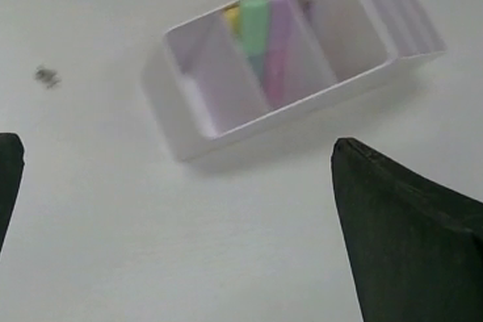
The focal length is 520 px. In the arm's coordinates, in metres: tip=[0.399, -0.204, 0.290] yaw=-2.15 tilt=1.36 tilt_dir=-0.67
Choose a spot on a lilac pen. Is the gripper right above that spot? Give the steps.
Lilac pen: at (281, 0)
Going straight down, the gripper lands at: (48, 262)
Gap right in the image ≈ 0.137 m
Gap up in the image ≈ 0.187 m
Image right, in the arm's axes = (cos(yaw), sin(yaw)) = (cos(-2.15), sin(-2.15)) = (-0.547, -0.837)
Image up, in the arm's axes = (-sin(yaw), cos(yaw)) = (0.837, -0.547)
Move = gap right × image right + gap up × image up = 0.137 × (-0.547, -0.837) + 0.187 × (0.837, -0.547) = (0.082, -0.217) m
Target = tip + move = (0.399, -0.204) + (0.082, -0.217) = (0.481, -0.421) m
Length of the move = √(0.082² + (-0.217)²) = 0.232 m
Lined up (within 0.02 m)? 0.232 ≥ 0.02, so no
